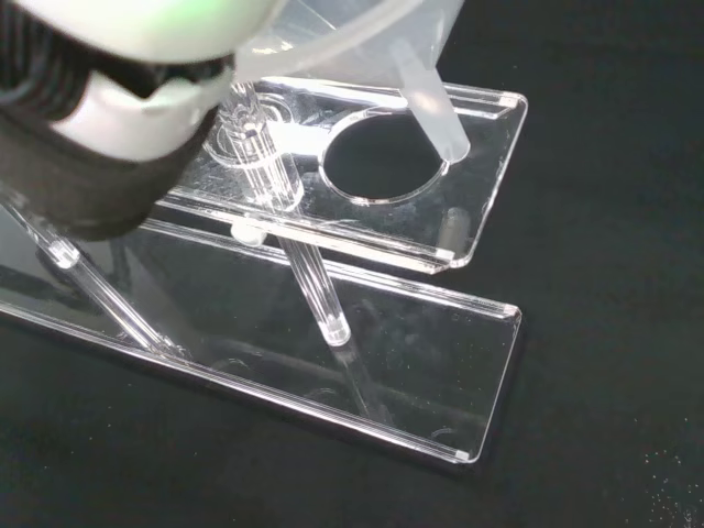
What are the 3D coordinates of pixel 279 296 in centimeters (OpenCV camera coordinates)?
(-4.8, 2.0, 43.2)

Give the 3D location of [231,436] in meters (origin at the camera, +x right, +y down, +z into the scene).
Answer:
(-0.071, 0.098, 0.386)

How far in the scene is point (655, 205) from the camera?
419 millimetres

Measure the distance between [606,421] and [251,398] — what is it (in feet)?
0.65

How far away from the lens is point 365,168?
480 mm

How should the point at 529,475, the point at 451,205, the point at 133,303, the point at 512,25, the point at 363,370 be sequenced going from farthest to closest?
1. the point at 512,25
2. the point at 133,303
3. the point at 363,370
4. the point at 529,475
5. the point at 451,205

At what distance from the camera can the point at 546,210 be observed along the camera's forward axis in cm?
43.2

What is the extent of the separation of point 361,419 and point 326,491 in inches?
1.67

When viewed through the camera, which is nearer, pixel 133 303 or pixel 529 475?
pixel 529 475

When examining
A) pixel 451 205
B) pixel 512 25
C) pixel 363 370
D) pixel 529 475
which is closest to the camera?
pixel 451 205

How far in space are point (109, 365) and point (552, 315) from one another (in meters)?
0.28

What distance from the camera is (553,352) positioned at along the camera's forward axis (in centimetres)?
37.8

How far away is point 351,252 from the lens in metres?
0.23

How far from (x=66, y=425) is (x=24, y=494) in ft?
0.14

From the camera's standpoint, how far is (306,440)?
376 millimetres

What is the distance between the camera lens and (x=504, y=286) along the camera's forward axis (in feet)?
1.33

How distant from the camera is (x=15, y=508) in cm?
38.7

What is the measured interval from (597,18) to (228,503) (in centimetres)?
43.7

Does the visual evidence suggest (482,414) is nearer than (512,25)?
Yes

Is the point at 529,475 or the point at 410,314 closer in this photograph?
the point at 529,475

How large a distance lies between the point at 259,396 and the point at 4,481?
0.515ft

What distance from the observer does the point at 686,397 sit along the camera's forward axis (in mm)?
351

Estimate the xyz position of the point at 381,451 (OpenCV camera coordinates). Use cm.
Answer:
(1.4, 10.1, 36.5)
